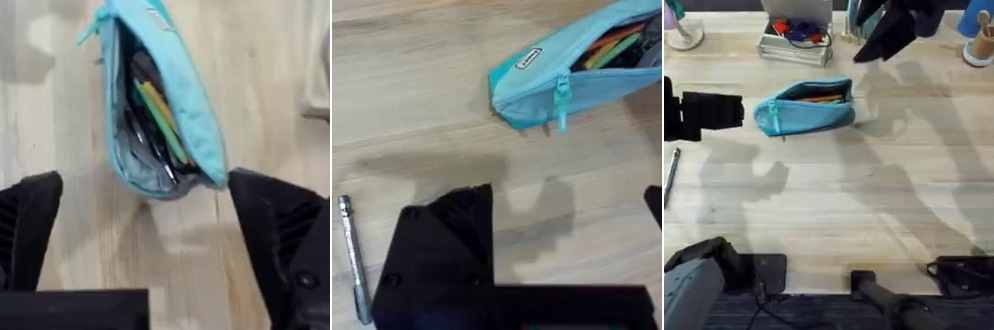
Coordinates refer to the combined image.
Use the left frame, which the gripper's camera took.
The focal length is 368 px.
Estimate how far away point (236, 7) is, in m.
0.42
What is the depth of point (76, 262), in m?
0.42
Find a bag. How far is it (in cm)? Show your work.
Location: (189, 119)
Endpoints: (106, 101), (197, 76)
Size in the image = √((197 − 106)² + (101 − 76)²) = 94 px
Actual size ≈ 9.1 cm
Distance = focal length × actual size ÷ size in the image = 368 × 9.1 ÷ 94 = 35.6 cm
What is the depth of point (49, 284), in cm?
42.2
